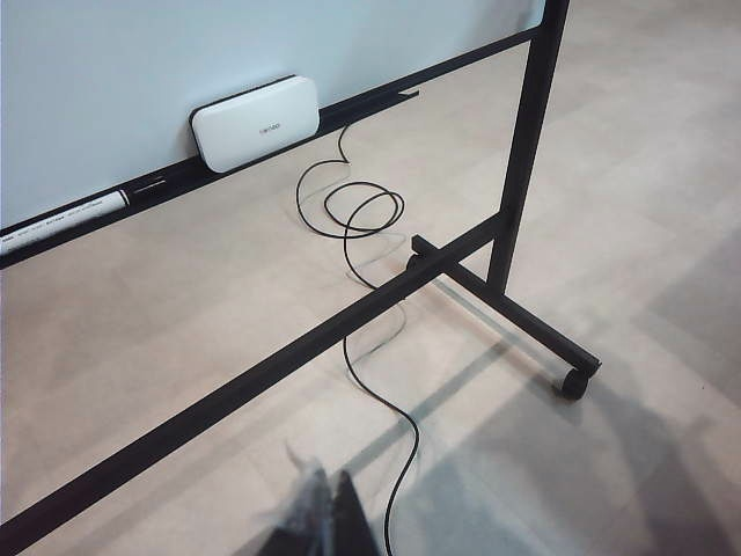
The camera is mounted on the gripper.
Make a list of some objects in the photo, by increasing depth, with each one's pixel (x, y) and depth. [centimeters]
rolling whiteboard: [97, 95]; 42.3 cm
white plastic box: [234, 131]; 49.0 cm

